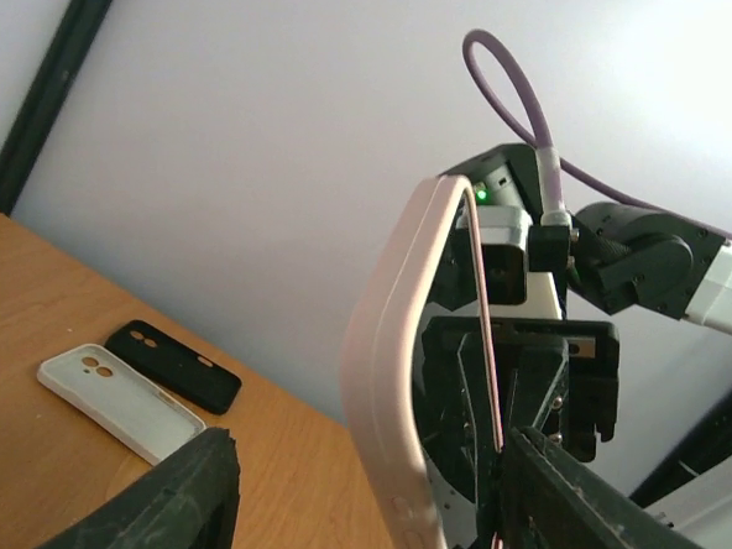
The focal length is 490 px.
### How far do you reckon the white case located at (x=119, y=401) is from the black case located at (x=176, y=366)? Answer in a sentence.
A straight line from the white case located at (x=119, y=401) to the black case located at (x=176, y=366) would be 0.098 meters long.

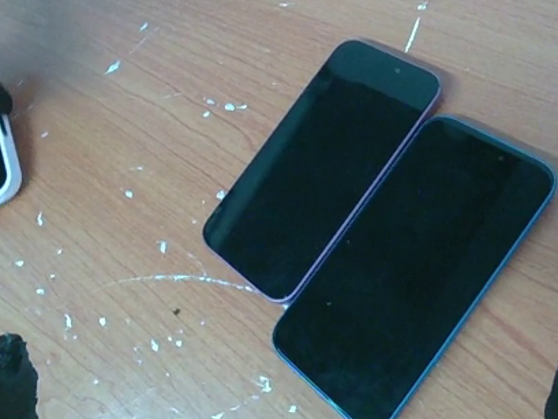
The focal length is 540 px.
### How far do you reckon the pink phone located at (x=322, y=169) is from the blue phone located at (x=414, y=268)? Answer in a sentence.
A straight line from the pink phone located at (x=322, y=169) to the blue phone located at (x=414, y=268) would be 0.072 meters long.

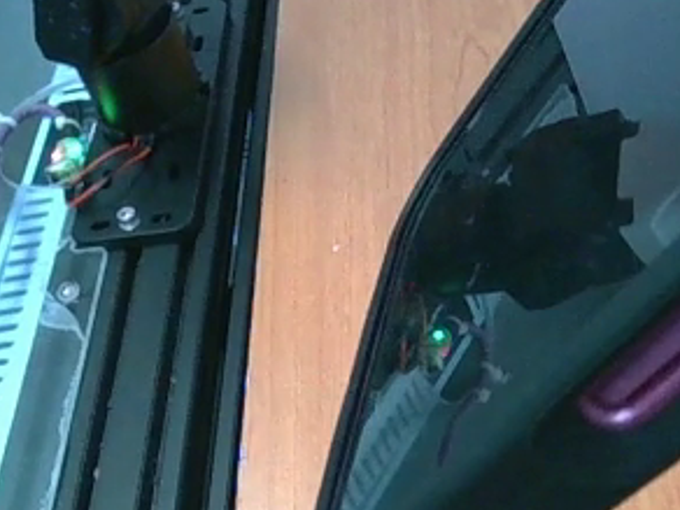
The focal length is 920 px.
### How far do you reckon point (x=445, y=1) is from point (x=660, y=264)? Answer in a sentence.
A straight line from point (x=445, y=1) to point (x=660, y=264) would be 0.537 meters long.

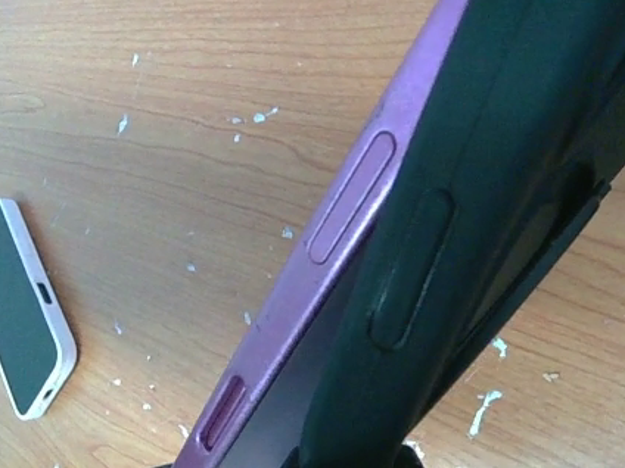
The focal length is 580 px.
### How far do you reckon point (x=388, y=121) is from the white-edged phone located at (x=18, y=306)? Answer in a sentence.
A straight line from point (x=388, y=121) to the white-edged phone located at (x=18, y=306) would be 0.387 meters long.

